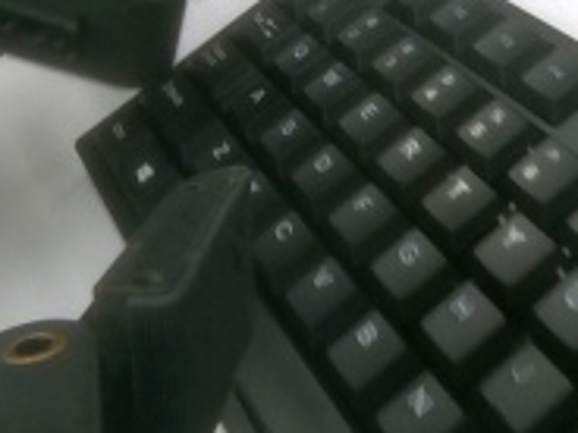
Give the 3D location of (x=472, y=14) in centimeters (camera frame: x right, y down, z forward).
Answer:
(5.2, -5.7, 18.5)

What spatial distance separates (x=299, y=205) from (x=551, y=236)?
65 mm

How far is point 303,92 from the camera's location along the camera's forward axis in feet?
0.646

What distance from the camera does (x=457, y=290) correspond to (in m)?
0.145

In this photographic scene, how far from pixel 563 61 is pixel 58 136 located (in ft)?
0.604

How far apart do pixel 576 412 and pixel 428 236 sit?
0.054m

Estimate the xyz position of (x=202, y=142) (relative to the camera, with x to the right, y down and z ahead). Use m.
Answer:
(-0.025, -0.022, 0.204)

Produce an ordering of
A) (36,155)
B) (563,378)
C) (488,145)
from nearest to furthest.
(563,378)
(488,145)
(36,155)

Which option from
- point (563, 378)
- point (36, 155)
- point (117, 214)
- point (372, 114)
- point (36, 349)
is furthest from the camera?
point (36, 155)

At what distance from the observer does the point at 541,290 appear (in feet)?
0.456

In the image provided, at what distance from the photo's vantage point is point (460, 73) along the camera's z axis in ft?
0.576

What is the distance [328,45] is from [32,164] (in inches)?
4.78

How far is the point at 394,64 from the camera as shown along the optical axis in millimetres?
187

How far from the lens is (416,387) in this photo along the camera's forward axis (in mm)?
138

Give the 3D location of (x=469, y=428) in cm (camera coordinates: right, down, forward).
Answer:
(3.5, 4.0, 13.0)

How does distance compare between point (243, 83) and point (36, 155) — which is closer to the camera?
point (243, 83)

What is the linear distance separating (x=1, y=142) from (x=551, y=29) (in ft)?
0.682

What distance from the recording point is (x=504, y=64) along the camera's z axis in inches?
6.74

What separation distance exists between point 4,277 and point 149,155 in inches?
2.61

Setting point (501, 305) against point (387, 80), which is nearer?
point (501, 305)

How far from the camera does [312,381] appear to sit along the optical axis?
0.150 m

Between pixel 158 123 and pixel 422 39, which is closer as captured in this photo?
pixel 422 39

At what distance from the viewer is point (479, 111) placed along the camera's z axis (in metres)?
0.169
